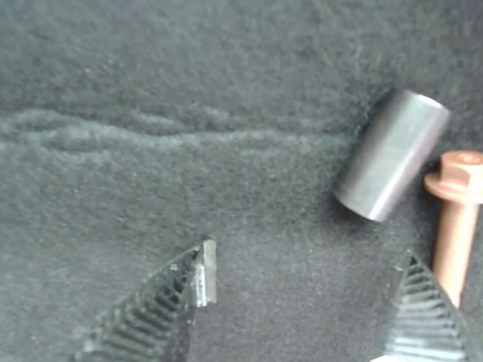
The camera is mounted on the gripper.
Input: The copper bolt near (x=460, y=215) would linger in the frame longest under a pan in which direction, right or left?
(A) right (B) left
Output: (A)
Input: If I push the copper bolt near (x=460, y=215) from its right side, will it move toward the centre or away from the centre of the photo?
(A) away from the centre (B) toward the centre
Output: (B)
